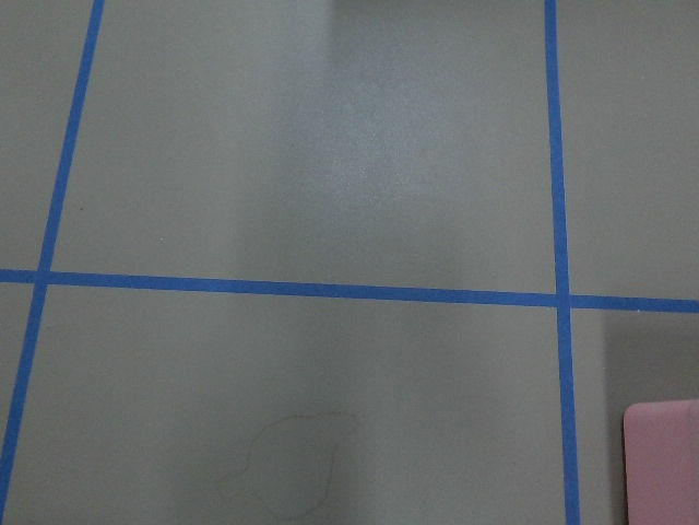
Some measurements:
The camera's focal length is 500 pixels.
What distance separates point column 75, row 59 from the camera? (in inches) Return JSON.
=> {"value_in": 17.2}
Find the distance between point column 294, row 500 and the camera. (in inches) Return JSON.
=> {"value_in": 13.9}
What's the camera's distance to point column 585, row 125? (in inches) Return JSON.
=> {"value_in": 16.4}
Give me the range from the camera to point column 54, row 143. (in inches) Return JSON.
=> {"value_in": 16.5}
